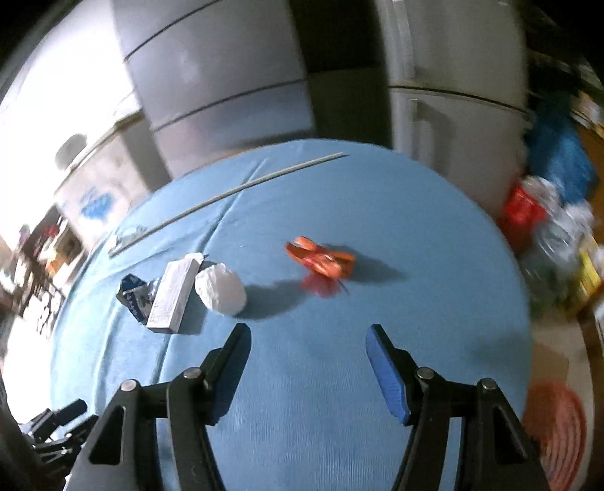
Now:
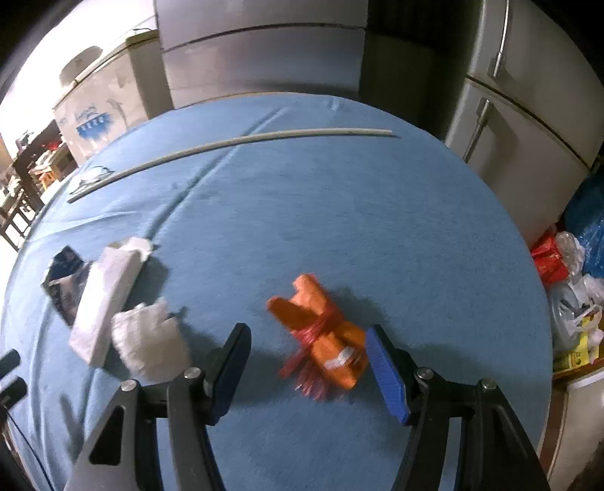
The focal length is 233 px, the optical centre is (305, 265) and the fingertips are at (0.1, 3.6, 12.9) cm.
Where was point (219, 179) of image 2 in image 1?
[236, 211]
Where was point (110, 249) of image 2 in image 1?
[173, 262]
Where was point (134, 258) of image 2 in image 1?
[194, 262]
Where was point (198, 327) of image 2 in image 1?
[247, 282]
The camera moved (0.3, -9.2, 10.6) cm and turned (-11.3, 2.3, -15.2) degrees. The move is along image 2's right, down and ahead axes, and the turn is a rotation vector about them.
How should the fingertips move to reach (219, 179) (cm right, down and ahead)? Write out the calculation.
In image 1: (236, 211)
Lens distortion: too large to triangulate
Estimated depth: about 22.8 cm
Right of the camera: about -9.4 cm
Down from the camera: about -9.4 cm
Offset = (right, down, depth) - fingertips = (-9.4, -9.4, 22.8) - (0.1, 3.6, 12.9) = (-9.5, -13.0, 9.9) cm
Between the fingers? no
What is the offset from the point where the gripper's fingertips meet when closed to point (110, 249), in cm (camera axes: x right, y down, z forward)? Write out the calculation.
In image 1: (173, 262)
Lens distortion: large, but it has little effect on this depth
Corrected for the turn = (173, 262) rotated by (11.3, -2.3, 15.2) degrees = (167, 177)
Disparity in y = 177 - 249 = -72 px
Pixels from centre = 177 - 265 = -88 px
Depth = (focal length * move down - pixels from centre * move ahead) / disparity = (233 * (-9.2) - (-88) * 10.6) / (-72) = (-2143.6 - (-932.8)) / (-72) = -1210.8 / (-72) = 16.8 cm
Right of the camera: about -19.2 cm
Down from the camera: about -1.6 cm
Offset = (right, down, depth) - fingertips = (-19.2, -1.6, 16.8) - (0.1, 3.6, 12.9) = (-19.3, -5.2, 3.9) cm
Between the fingers? no
